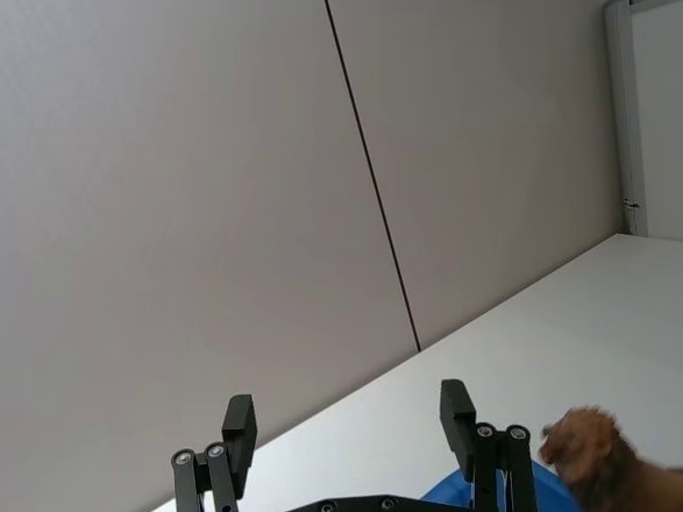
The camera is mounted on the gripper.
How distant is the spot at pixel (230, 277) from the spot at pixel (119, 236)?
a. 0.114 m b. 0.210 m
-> a
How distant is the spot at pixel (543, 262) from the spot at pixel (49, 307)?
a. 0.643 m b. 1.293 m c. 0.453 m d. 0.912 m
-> a
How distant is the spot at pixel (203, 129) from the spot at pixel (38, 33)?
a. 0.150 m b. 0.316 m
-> a
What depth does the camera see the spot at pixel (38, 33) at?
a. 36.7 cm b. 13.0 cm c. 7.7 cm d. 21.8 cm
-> a
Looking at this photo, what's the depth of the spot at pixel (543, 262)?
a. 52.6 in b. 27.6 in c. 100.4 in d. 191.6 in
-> b
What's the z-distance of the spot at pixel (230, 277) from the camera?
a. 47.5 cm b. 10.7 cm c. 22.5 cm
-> a
